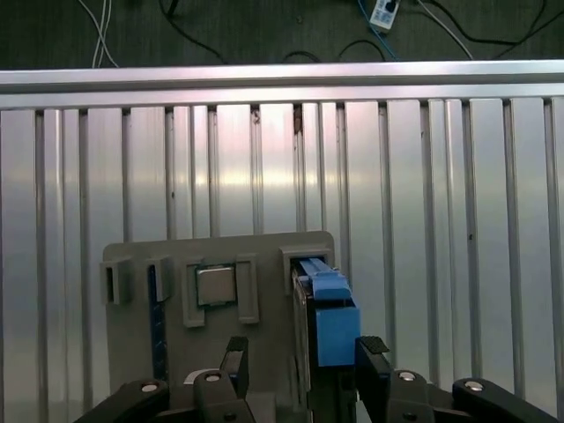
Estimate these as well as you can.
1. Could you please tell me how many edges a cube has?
A cube has twelve edges.
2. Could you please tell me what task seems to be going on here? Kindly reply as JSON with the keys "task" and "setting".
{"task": "handling or assembling computer-like parts on a holder board", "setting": "a slotted metal work surface"}
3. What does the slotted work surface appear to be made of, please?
Metal, probably aluminium
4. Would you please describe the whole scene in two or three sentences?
A grey board holding several parts, including a small square chip-like piece and a taller item with a blue top, rests on a silvery, slotted surface. Black gripper parts reach in from the bottom of the view. Beyond the edge of the surface, some cables lie on a dark floor.
5. Let me know the depth of point (145, 155). Report lengths in millimeters.
323
6. Who's farther from the camera here, point (357, 22) or the spot at (326, 318)?
point (357, 22)
